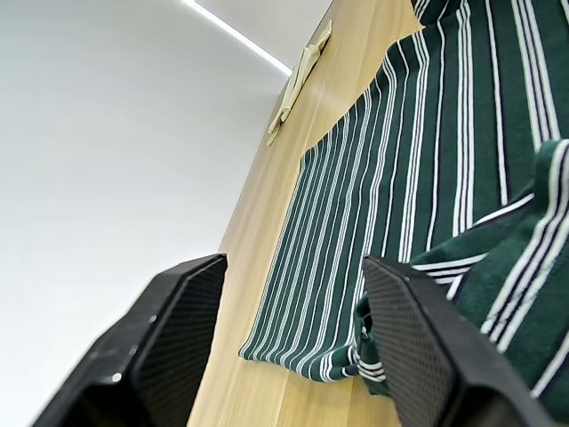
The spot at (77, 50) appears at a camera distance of 66 centimetres.
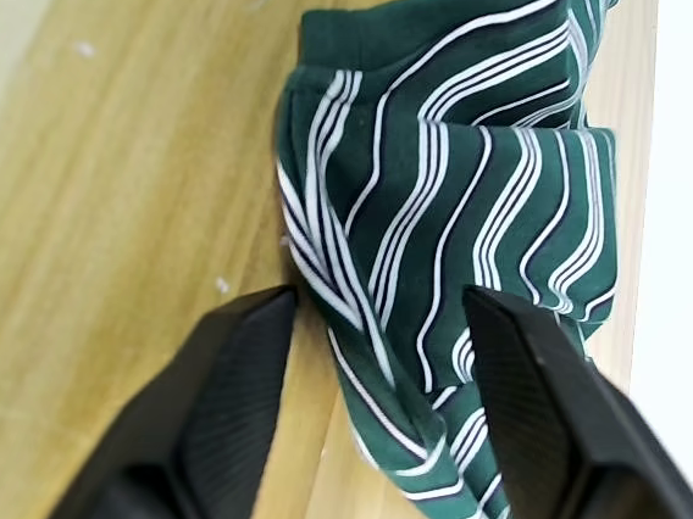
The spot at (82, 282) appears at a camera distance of 8 centimetres.
